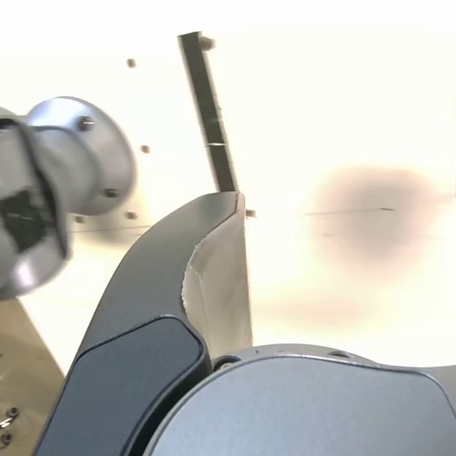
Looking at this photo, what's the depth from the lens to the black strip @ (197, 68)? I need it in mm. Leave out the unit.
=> 276
